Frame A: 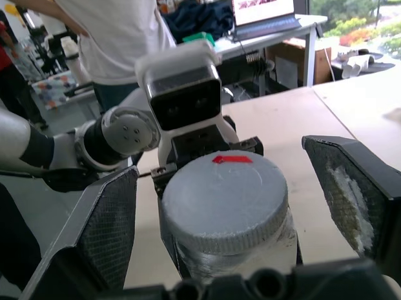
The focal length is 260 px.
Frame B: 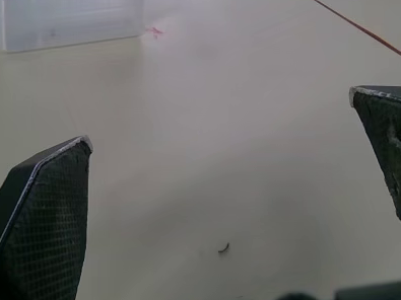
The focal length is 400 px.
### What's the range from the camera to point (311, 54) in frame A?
1118 mm

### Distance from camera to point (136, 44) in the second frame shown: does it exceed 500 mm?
no

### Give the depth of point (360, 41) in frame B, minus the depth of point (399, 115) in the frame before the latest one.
-198 mm

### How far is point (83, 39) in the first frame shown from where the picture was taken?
965 mm

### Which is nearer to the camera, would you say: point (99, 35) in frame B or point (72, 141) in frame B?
point (72, 141) in frame B

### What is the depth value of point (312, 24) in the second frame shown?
266 mm

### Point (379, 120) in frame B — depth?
89 mm

